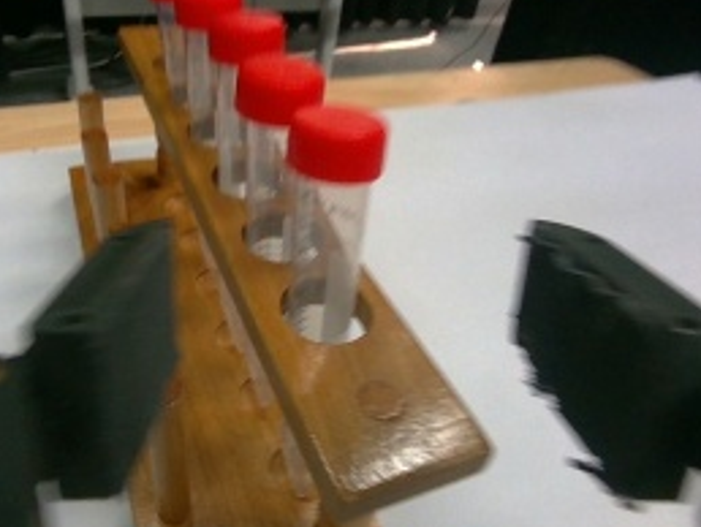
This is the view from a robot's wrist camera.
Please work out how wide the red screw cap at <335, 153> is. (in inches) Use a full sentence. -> The red screw cap at <335, 153> is roughly 0.7 in across.
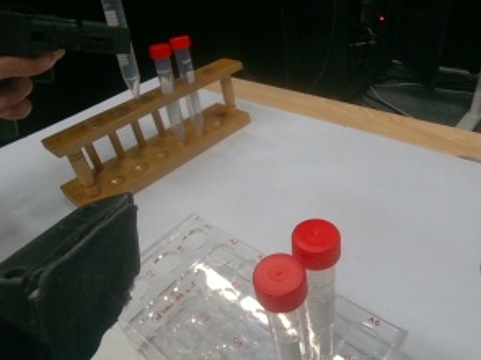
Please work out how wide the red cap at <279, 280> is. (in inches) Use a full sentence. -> The red cap at <279, 280> is roughly 0.7 in across.
